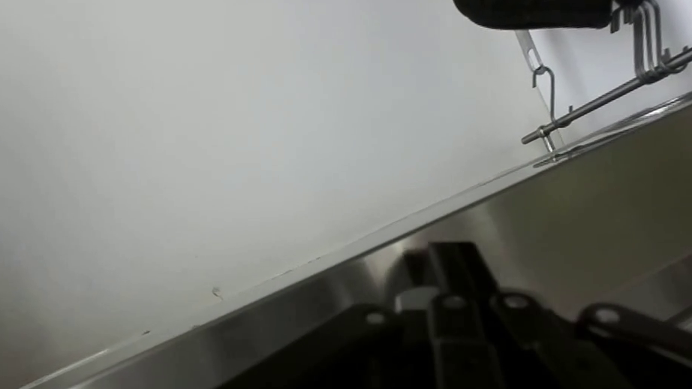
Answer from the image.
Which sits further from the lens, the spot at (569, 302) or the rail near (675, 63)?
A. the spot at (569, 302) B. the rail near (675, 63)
B
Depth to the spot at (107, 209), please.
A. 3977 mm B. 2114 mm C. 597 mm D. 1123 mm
C
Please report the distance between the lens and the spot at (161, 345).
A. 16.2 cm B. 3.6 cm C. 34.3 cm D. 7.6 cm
A
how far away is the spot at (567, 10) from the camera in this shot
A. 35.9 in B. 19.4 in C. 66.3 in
B
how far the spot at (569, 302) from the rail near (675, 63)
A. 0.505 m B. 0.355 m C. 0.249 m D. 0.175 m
B
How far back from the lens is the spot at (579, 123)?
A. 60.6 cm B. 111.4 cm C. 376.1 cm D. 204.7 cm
A
